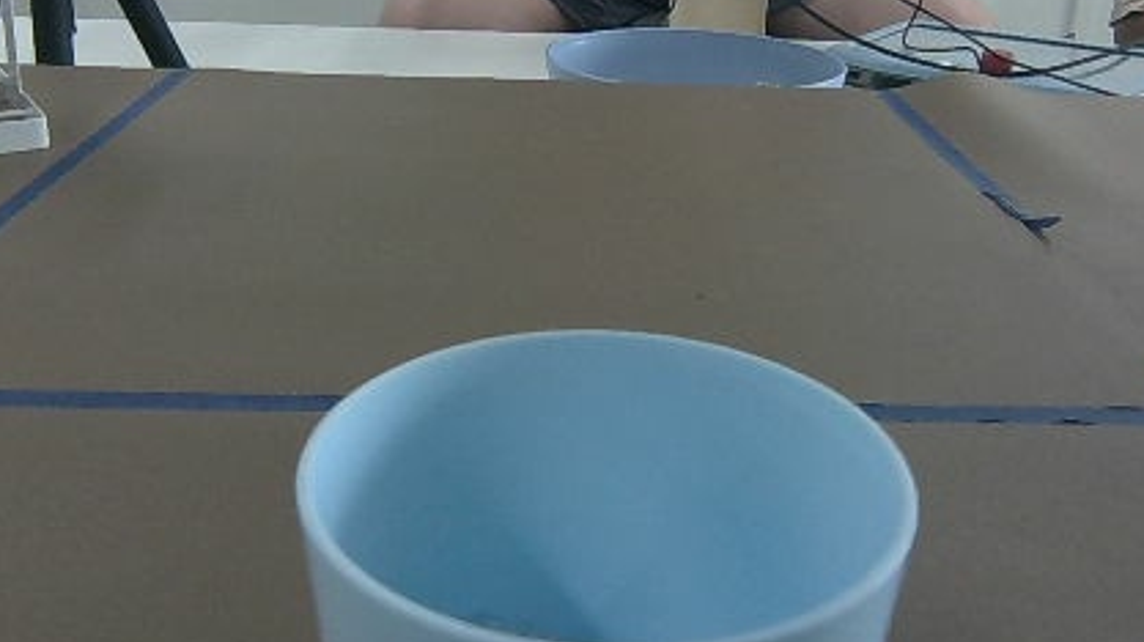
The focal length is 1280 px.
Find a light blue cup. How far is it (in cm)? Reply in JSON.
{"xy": [607, 555], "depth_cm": 19.8}
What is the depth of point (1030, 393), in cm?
37.4
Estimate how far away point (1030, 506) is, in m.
0.315
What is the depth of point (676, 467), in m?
0.195
